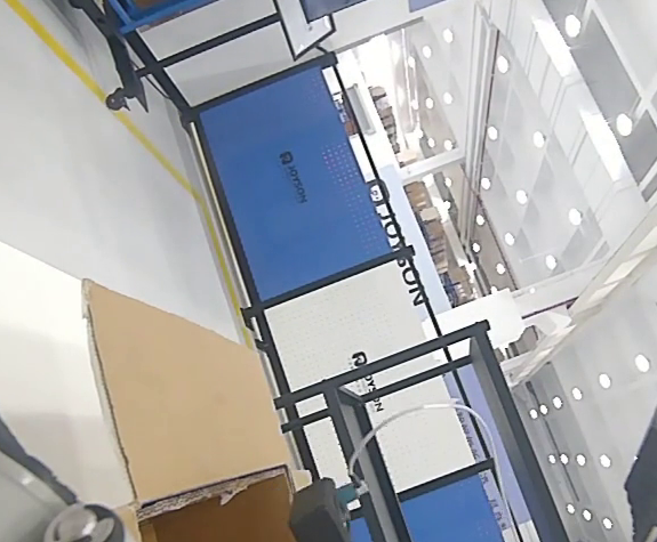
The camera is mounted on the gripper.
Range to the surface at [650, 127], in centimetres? 491 cm
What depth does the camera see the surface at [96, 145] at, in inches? 101 in
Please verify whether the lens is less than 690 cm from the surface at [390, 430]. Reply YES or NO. YES
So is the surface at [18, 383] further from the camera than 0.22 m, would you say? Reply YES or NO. YES
